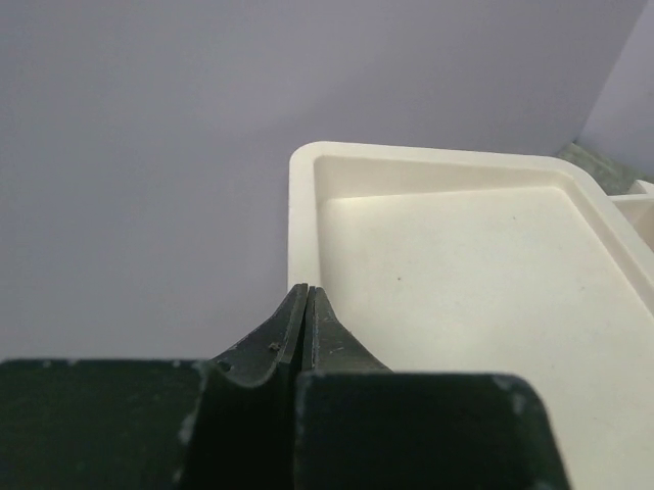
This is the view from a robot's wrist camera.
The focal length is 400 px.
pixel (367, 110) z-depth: 287 mm
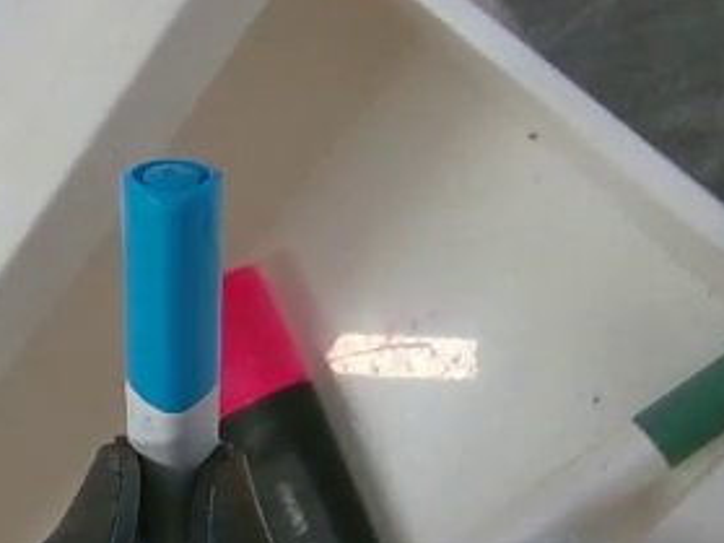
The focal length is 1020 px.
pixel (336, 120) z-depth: 256 mm
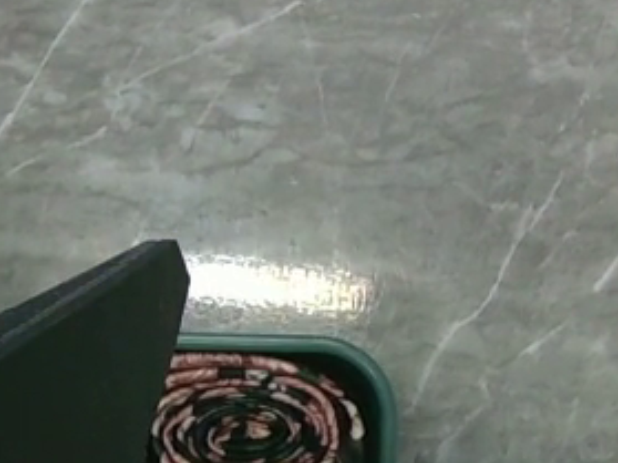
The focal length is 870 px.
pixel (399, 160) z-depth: 406 mm
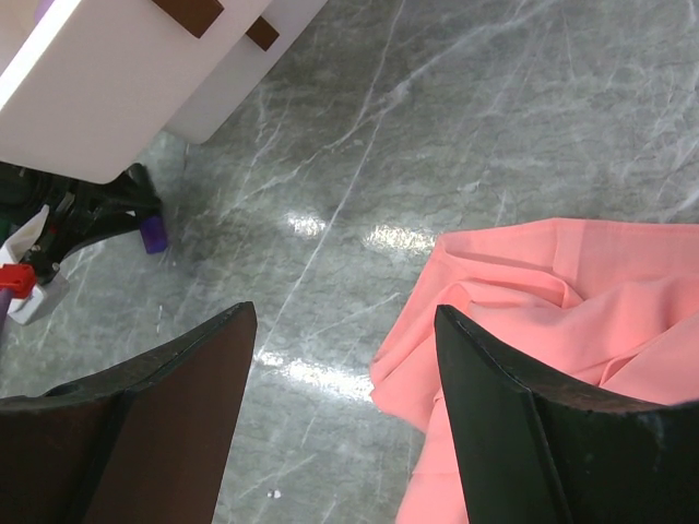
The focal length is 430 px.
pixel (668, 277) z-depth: 250 mm
